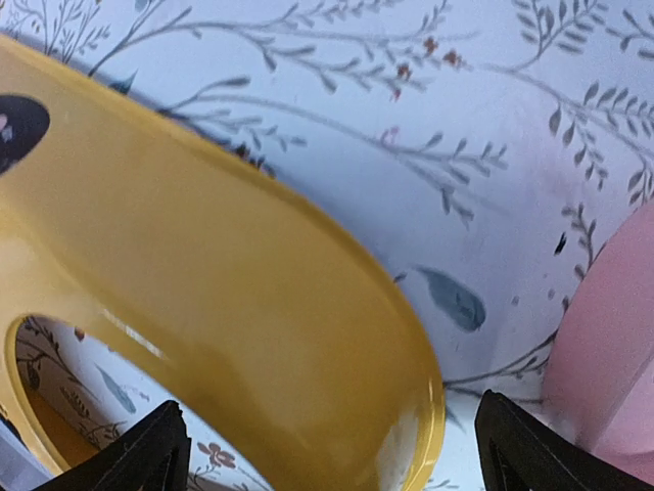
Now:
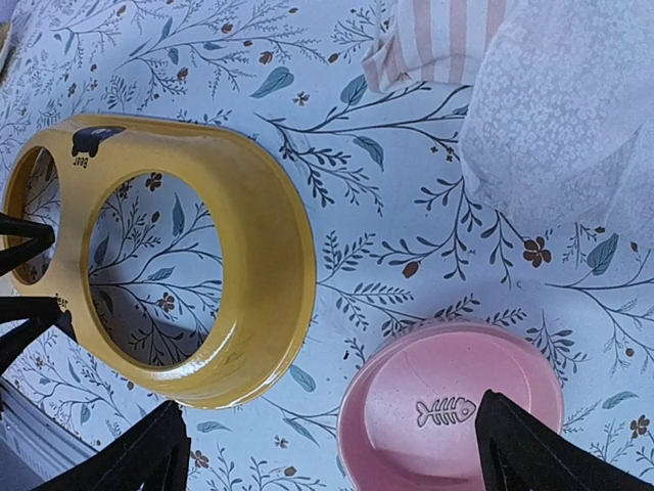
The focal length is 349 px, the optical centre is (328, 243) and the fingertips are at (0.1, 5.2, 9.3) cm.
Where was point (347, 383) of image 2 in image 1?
[552, 309]
